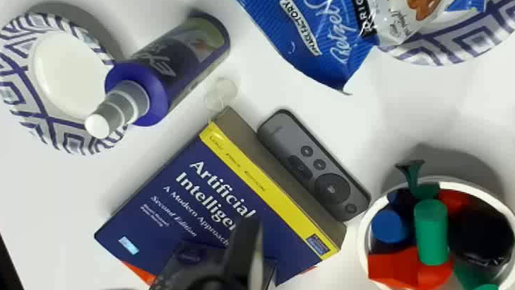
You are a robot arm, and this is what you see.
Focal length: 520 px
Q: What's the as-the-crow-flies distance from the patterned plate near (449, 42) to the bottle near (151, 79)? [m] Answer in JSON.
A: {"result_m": 0.233}
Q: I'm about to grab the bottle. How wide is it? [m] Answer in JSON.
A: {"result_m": 0.046}
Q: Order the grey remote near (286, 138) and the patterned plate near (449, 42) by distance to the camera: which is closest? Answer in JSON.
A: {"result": "patterned plate"}
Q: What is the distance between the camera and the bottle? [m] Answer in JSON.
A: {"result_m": 0.369}
